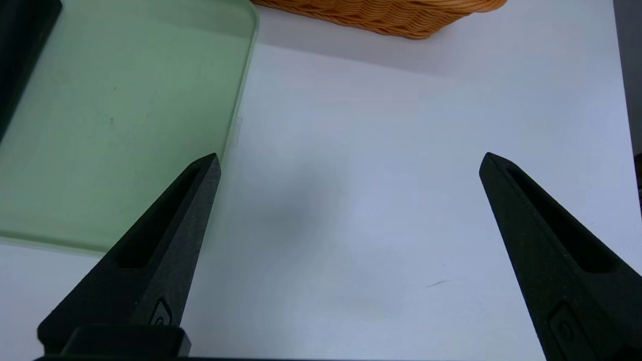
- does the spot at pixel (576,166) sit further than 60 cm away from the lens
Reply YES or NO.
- NO.
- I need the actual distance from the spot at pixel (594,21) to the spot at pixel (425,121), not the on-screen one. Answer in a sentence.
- The distance of the spot at pixel (594,21) from the spot at pixel (425,121) is about 26.9 cm.
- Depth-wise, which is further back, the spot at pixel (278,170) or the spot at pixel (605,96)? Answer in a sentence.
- For the spot at pixel (278,170) versus the spot at pixel (605,96), the deeper object is the spot at pixel (605,96).
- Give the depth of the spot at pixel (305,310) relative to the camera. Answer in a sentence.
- In this image, the depth of the spot at pixel (305,310) is roughly 27.7 cm.
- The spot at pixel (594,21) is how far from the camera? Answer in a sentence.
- The scene depth at the spot at pixel (594,21) is 40.7 cm.
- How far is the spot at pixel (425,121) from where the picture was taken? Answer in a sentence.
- The spot at pixel (425,121) appears at a camera distance of 34.0 cm.
